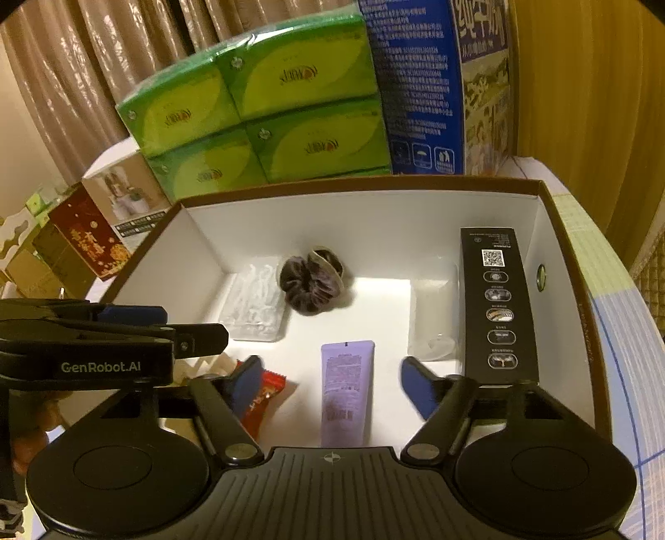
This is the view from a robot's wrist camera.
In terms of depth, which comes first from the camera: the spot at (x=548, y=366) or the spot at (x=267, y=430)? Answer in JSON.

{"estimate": "spot at (x=548, y=366)"}

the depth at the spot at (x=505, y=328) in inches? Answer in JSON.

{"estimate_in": 6.1}

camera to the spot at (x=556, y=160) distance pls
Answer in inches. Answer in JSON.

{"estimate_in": 15.4}

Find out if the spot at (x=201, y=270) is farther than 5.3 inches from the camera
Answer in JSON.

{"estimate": true}

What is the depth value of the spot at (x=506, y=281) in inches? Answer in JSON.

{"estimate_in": 6.9}

